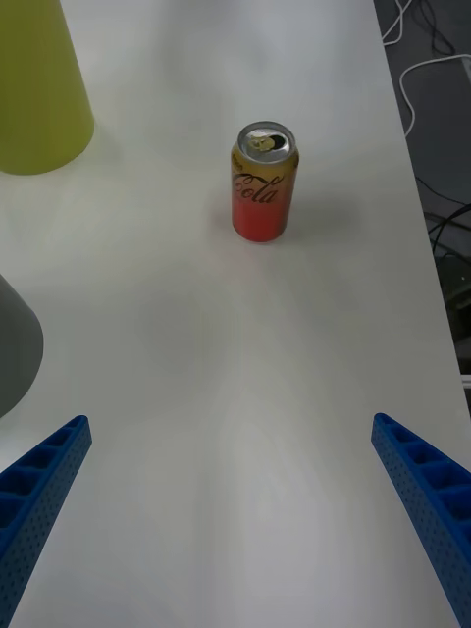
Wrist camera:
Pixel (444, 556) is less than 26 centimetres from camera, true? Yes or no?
Yes
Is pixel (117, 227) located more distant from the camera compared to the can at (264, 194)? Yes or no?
Yes
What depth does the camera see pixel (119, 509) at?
Pixel (119, 509) sits about 33.5 centimetres away.
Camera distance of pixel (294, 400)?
Maybe 36.6 centimetres.
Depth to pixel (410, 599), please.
Somewhere near 30.4 centimetres.
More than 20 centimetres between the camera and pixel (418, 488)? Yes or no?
No
